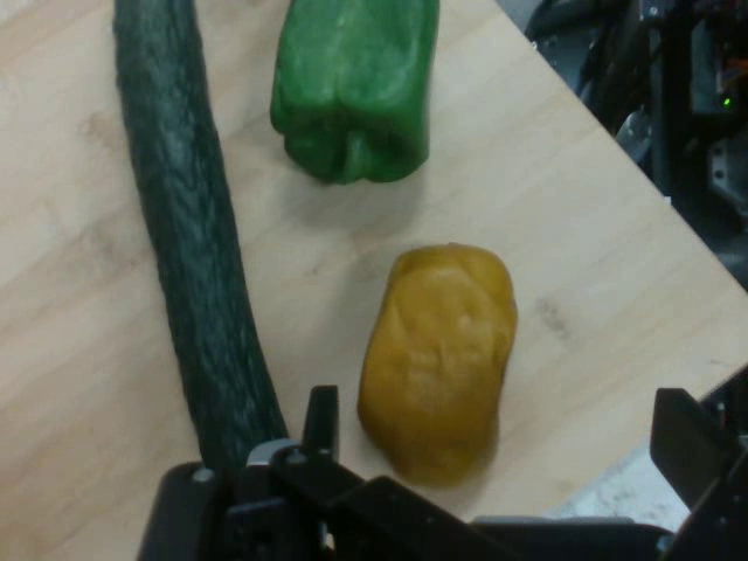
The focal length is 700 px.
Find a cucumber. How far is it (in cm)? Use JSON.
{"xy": [193, 257], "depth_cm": 28.9}
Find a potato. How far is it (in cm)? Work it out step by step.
Position in the image: (438, 358)
Endpoints: (366, 351), (504, 377)
Size in the image = √((504 - 366)² + (377 - 351)²) = 140 px
Actual size ≈ 5.3 cm
Depth = focal length · actual size / size in the image = 700 · 5.3 / 140 = 26.5 cm
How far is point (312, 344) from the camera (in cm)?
32.3
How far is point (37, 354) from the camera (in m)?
0.329
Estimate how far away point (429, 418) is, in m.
0.258
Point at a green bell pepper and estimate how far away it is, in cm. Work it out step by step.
Position in the image: (355, 82)
Endpoints: (274, 83), (428, 95)
Size in the image = √((428 - 274)² + (95 - 83)²) = 154 px
Actual size ≈ 6.2 cm
Depth = focal length · actual size / size in the image = 700 · 6.2 / 154 = 28.2 cm
